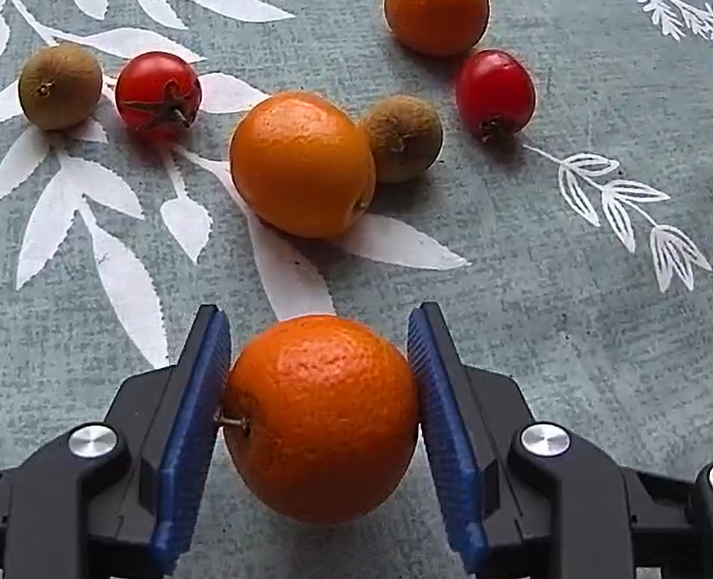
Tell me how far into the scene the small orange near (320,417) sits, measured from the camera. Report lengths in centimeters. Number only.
9.7

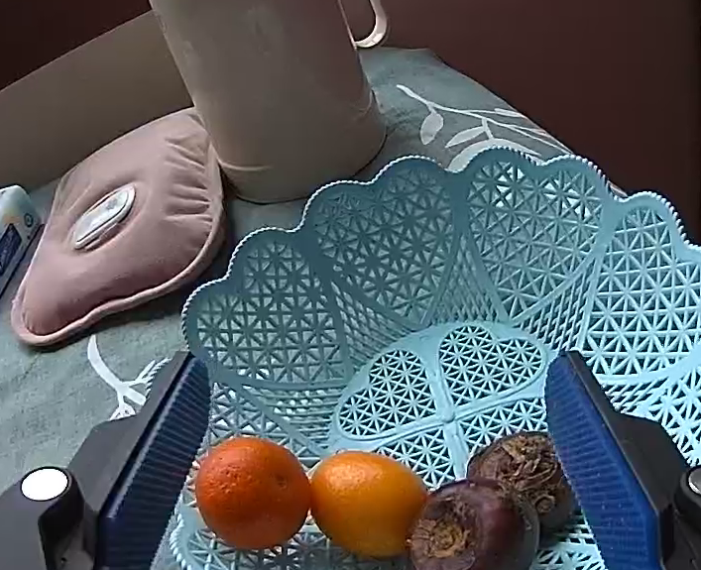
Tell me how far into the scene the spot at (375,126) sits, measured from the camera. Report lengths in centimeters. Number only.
41.5

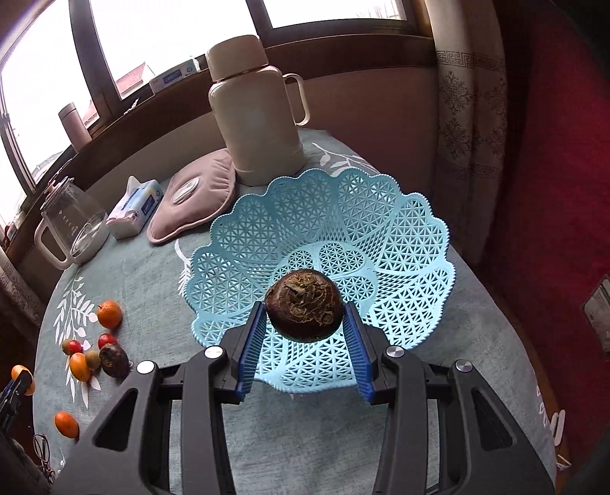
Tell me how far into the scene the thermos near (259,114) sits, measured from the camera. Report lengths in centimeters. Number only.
28.9

